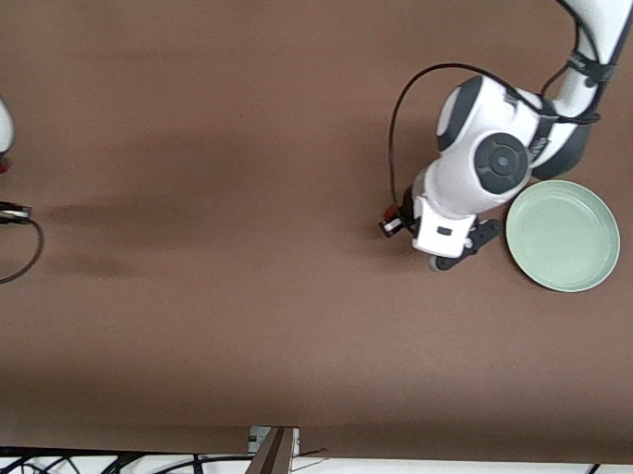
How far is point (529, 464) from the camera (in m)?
0.953
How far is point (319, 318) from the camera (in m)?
1.025
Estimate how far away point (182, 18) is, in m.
1.211
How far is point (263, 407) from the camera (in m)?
0.977
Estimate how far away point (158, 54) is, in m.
1.184
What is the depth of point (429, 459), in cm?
95.6
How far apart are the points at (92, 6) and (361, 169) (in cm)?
63.7
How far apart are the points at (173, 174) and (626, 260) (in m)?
0.817
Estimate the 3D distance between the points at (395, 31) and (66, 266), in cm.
76.1
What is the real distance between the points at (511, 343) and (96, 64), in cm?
91.6
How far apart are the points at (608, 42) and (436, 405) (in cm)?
61.3
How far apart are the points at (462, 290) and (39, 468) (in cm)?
74.7
